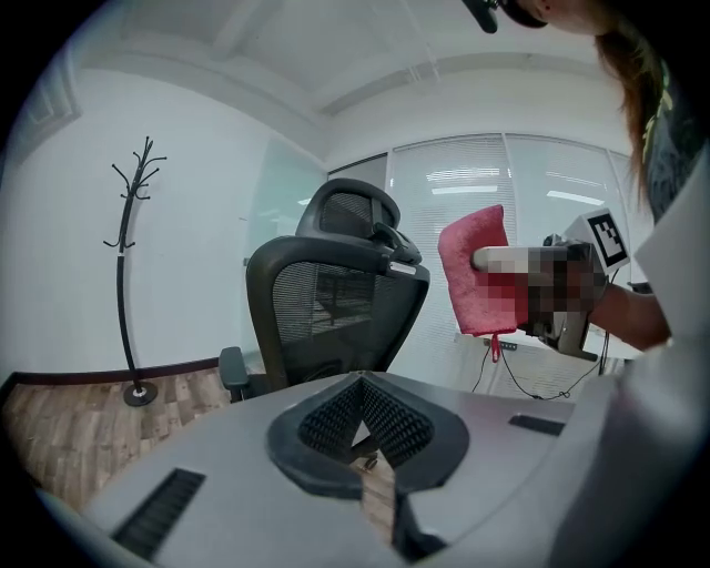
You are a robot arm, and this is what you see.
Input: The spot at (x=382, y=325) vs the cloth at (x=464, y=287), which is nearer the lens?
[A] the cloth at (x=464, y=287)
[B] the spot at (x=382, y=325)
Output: A
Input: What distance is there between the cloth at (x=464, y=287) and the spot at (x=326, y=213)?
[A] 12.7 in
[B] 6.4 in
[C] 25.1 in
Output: A
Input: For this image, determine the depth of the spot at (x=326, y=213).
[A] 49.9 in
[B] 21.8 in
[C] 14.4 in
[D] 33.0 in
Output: C
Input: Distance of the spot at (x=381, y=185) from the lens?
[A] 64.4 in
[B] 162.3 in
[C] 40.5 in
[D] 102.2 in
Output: A
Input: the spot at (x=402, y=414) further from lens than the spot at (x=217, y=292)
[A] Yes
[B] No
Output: B
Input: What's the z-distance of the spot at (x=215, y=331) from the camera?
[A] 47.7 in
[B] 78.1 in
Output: A
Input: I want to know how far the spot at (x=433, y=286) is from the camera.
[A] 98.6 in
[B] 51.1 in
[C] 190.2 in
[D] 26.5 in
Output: B
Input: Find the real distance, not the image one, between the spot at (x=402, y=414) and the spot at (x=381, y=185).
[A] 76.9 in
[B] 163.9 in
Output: A
